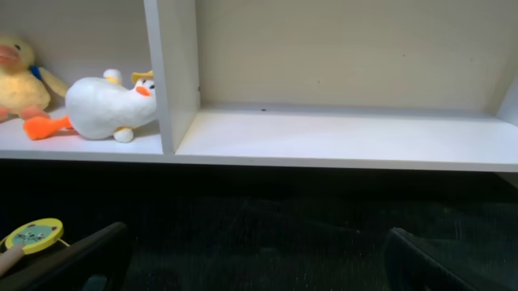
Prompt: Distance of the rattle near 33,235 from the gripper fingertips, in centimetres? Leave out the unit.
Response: 31.5

